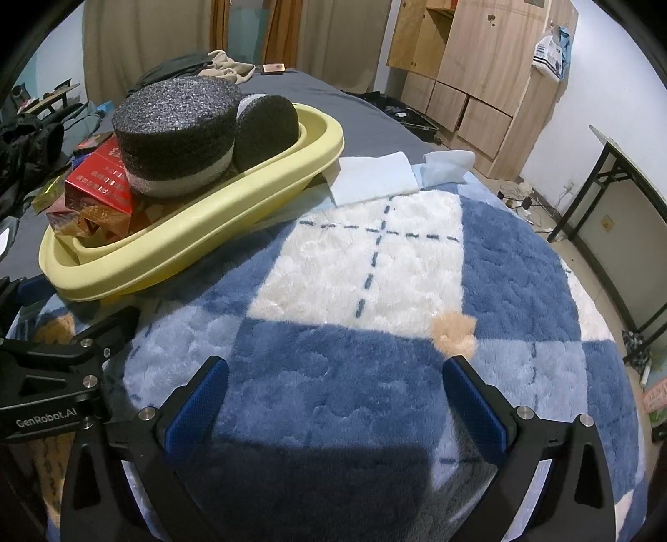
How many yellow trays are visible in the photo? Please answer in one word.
One

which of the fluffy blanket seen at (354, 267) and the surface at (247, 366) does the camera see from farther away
the fluffy blanket seen at (354, 267)

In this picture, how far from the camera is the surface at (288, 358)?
approximately 12.4 cm

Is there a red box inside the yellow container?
Yes, there is.

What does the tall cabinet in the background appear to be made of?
Light-coloured wood

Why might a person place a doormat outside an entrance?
To wipe dirt off shoes

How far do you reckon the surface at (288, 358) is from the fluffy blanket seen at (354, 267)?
approximately 6.6 cm

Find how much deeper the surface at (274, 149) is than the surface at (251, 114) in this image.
approximately 2.9 cm

